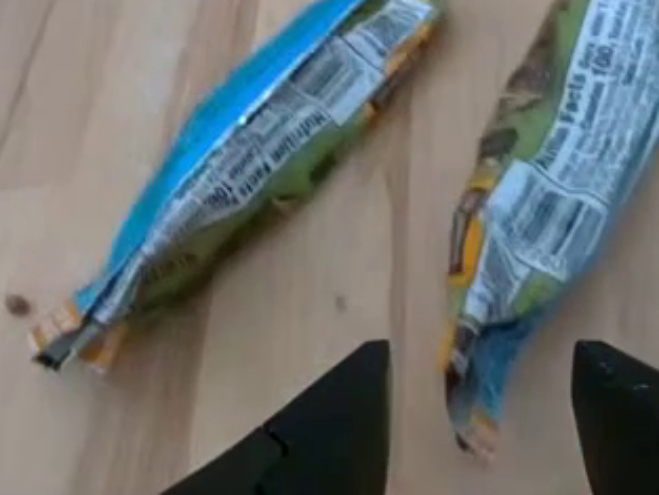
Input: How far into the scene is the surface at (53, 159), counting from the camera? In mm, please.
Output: 198 mm
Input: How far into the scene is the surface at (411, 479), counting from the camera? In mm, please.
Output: 134 mm
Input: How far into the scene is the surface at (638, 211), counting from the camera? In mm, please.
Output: 146 mm
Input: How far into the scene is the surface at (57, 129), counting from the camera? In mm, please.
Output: 203 mm
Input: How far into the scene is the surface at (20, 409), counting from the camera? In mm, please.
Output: 166 mm
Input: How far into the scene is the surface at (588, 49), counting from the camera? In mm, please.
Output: 144 mm
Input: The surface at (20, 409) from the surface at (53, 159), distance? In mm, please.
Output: 70 mm
